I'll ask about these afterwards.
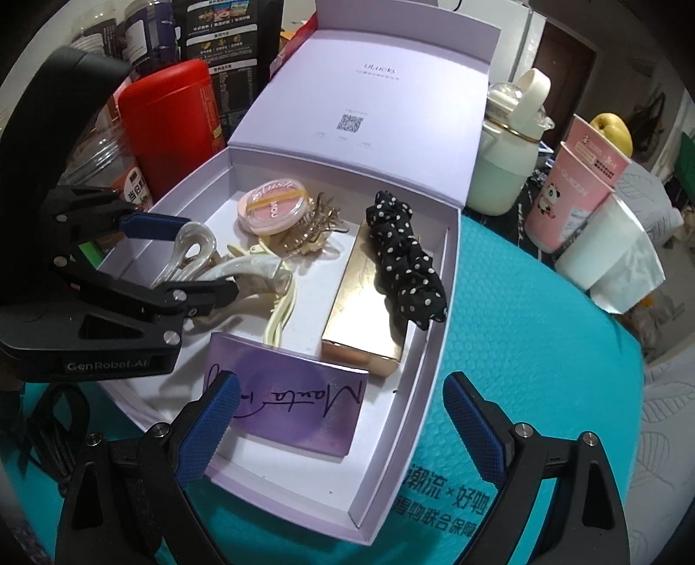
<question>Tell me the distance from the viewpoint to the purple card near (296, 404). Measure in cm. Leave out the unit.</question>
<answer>12.9</answer>
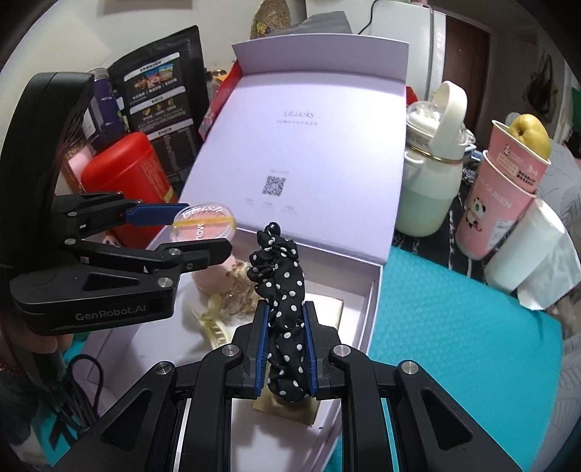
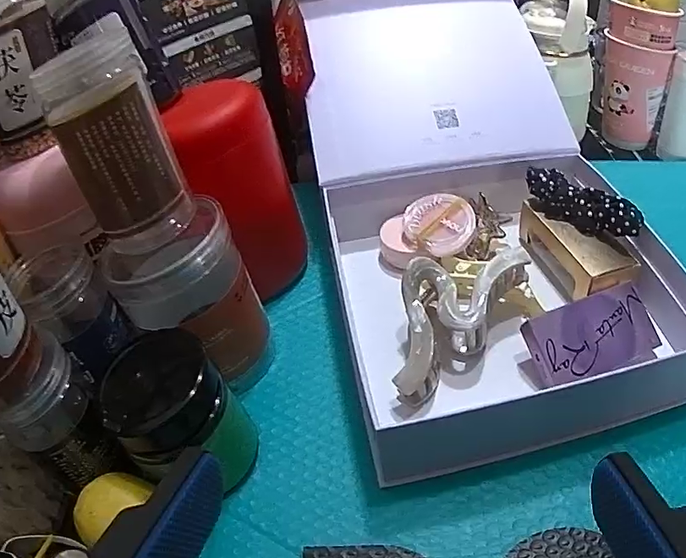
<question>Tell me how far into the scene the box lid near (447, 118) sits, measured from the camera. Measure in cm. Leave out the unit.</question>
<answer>41.0</answer>
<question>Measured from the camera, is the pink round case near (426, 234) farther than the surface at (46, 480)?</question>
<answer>Yes.</answer>
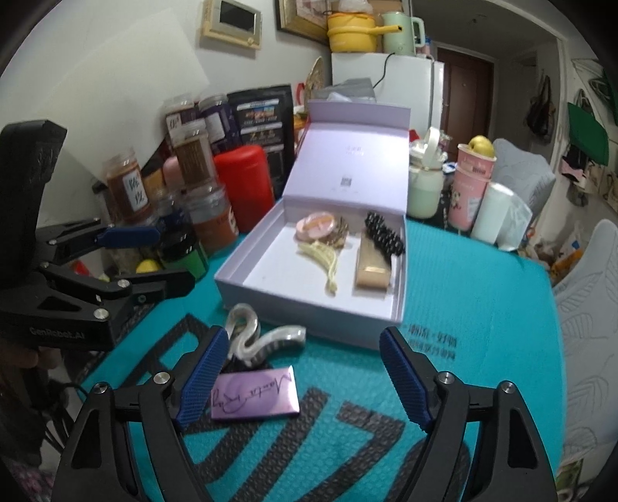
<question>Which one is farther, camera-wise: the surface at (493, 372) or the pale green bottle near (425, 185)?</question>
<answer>pale green bottle near (425, 185)</answer>
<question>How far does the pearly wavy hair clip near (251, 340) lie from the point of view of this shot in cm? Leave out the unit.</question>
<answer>24.1</answer>
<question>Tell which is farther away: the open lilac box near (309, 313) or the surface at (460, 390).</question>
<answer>open lilac box near (309, 313)</answer>
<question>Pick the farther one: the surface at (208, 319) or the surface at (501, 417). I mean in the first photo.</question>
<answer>surface at (208, 319)</answer>
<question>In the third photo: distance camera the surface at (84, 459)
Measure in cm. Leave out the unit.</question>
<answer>24.8</answer>
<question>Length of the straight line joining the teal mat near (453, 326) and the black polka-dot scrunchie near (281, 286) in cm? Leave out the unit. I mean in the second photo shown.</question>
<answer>19.1</answer>
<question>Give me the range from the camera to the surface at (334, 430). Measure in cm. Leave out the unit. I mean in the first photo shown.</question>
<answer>12.8</answer>
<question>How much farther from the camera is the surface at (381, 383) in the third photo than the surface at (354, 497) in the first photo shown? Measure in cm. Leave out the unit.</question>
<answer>19.7</answer>
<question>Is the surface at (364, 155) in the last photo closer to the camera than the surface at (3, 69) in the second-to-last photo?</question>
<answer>No.</answer>
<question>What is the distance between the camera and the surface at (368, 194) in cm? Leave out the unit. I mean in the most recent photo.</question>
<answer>38.4</answer>
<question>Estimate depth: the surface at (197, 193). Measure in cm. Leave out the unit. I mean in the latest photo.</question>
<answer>33.9</answer>
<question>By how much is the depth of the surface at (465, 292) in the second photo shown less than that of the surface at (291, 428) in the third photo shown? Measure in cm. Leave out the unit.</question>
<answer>12.0</answer>
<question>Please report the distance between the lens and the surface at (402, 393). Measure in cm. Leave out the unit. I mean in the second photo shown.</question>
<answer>5.4</answer>
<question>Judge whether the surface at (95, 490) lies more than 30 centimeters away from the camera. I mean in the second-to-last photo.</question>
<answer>No.</answer>
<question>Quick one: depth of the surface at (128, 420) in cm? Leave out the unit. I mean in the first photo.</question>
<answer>12.9</answer>
